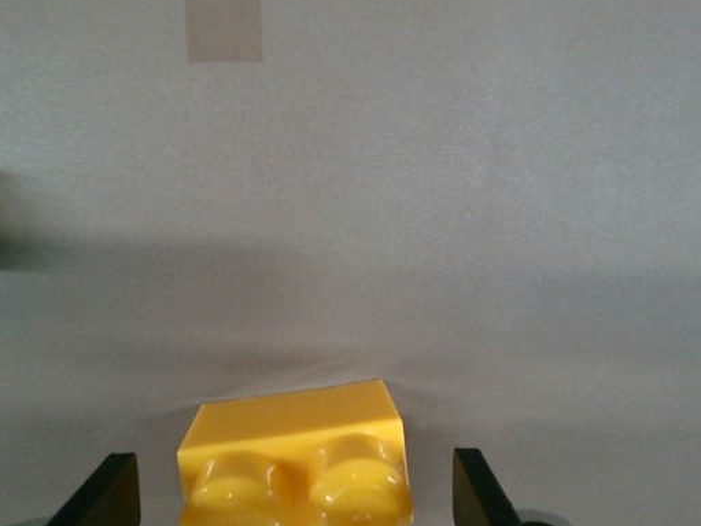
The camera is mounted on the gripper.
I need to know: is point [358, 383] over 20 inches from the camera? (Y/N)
N

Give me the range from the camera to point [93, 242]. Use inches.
6.7 inches

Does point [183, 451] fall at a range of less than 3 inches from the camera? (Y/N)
N

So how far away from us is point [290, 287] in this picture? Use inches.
7.0 inches

